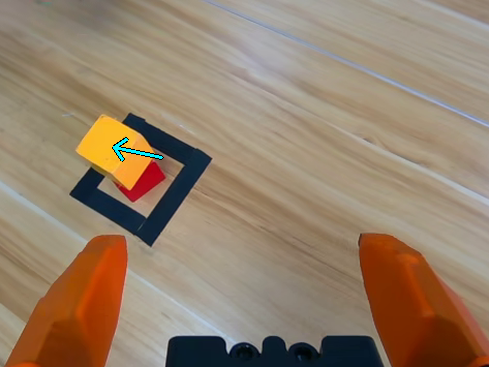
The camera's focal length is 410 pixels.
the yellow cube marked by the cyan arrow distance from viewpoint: 0.31 meters
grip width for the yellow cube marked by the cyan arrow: 0.05 meters
